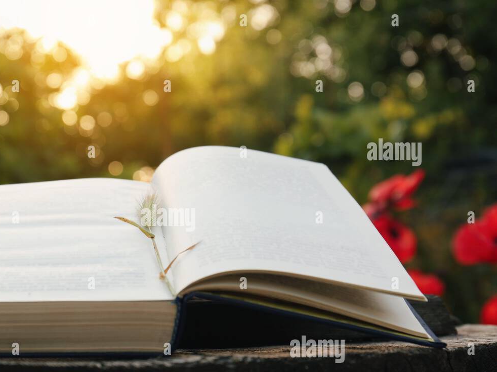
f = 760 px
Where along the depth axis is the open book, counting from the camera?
38.7 centimeters
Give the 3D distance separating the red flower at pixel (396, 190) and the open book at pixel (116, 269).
36.7 centimeters
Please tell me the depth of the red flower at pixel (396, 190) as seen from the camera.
66.8 centimeters
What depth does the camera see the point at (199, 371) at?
37.2 centimeters
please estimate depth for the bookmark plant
41.9 centimeters
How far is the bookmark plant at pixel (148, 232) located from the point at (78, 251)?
4.3 centimeters
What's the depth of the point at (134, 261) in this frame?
39.6 centimeters
